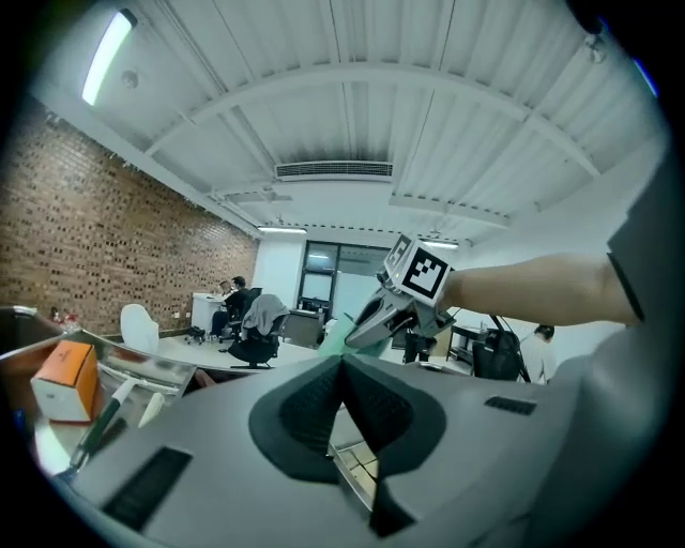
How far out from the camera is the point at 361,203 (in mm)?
3062

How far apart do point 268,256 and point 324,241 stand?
85.89 inches

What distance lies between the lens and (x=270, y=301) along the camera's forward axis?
99.63 inches

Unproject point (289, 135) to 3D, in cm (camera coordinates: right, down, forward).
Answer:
(-84.6, -208.1, 199.2)

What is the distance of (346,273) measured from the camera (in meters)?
5.479

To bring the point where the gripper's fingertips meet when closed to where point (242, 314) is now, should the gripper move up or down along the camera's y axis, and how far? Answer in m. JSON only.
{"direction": "down", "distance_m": 0.823}

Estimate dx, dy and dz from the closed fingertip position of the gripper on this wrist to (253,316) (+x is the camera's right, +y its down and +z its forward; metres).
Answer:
(-1.478, 0.682, 2.246)

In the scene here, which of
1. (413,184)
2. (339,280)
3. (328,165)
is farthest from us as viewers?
(339,280)

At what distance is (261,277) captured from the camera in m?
5.530

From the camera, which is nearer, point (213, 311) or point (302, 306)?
point (213, 311)

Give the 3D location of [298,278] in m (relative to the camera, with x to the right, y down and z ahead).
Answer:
(-1.593, 0.280, 5.422)

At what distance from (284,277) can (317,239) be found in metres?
1.778

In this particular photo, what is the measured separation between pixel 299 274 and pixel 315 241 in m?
1.296

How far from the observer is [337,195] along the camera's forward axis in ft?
9.261

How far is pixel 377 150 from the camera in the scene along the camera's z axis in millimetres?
2184

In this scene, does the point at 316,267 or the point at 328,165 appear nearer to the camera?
the point at 328,165

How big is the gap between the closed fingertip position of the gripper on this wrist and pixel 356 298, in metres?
5.342

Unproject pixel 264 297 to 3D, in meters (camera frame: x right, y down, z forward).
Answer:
(-1.346, 0.446, 2.561)

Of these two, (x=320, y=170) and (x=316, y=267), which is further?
(x=316, y=267)

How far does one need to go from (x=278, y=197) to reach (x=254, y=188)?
2.204 ft

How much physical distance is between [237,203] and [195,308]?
287.0cm

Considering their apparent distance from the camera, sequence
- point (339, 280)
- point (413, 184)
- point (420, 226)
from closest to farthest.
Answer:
1. point (413, 184)
2. point (420, 226)
3. point (339, 280)

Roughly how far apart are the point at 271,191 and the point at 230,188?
0.944 m

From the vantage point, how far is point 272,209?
427.9cm

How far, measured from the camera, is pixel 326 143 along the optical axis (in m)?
2.161

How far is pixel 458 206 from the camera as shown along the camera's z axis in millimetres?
2967

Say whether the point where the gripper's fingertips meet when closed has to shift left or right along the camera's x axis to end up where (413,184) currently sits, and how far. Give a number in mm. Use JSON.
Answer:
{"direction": "right", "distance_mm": 1315}
